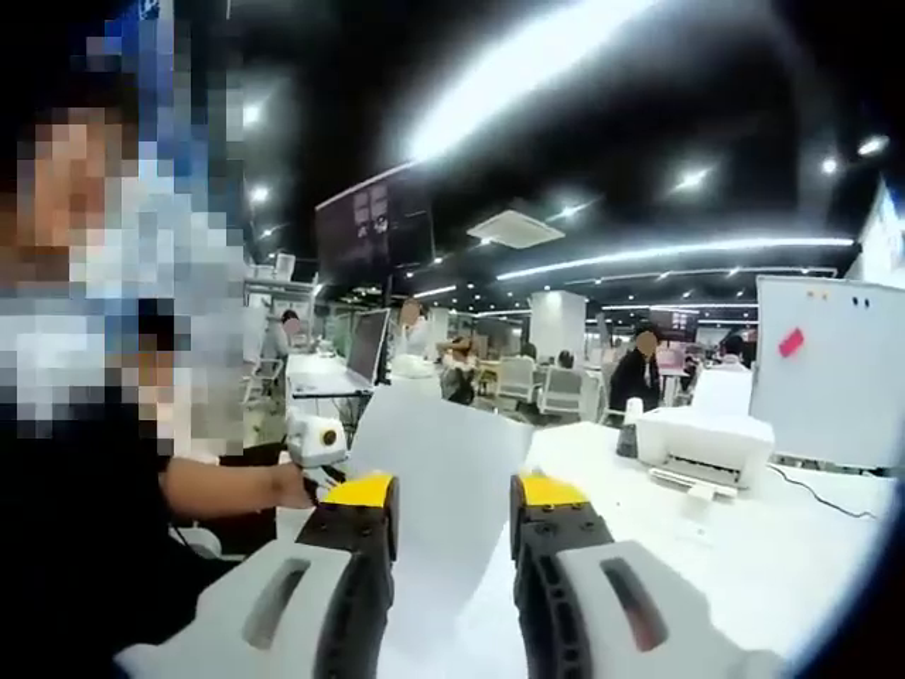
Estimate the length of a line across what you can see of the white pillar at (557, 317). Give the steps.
True size ≈ 124.9 cm
Edges: (556, 356), (559, 292)
Size in the image = √((559 - 556)² + (356 - 292)²) = 64 px
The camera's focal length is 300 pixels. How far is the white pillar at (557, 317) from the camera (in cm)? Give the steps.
Distance from the camera = focal length × true size / size in the image = 300 × 124.9 / 64 = 585.5 cm
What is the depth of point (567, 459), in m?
0.760
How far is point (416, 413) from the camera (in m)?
0.342
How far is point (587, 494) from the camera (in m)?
0.539
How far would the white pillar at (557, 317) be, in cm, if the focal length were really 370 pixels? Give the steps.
Distance from the camera = focal length × true size / size in the image = 370 × 124.9 / 64 = 722.1 cm
